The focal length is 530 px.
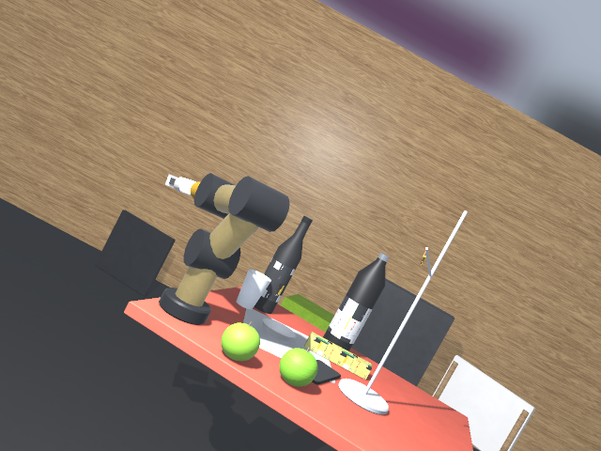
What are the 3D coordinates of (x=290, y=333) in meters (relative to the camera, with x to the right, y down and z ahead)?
(-0.026, 0.287, 1.405)

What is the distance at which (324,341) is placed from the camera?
4.619 feet

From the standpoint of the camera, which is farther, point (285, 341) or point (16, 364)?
point (16, 364)

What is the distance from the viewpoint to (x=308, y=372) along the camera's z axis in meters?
1.072

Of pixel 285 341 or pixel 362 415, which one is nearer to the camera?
pixel 362 415

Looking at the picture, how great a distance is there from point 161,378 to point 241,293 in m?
1.494

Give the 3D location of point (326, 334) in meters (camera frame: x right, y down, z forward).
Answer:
(0.075, 0.317, 1.532)

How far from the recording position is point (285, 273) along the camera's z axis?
1.530 meters

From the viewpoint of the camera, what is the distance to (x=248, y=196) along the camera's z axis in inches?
40.90

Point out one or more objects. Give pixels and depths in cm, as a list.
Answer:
- bottle (283, 268): 152.5 cm
- box (338, 355): 139.4 cm
- cup (253, 288): 146.8 cm

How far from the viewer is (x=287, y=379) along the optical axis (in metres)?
1.077

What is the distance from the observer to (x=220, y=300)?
56.58 inches

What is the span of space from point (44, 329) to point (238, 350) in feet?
6.464

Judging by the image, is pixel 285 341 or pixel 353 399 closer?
pixel 353 399

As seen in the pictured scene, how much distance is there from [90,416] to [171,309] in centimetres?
129.2

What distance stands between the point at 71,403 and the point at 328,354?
1.313 metres

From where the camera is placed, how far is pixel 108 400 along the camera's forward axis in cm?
231.2

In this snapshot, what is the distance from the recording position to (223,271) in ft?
3.817
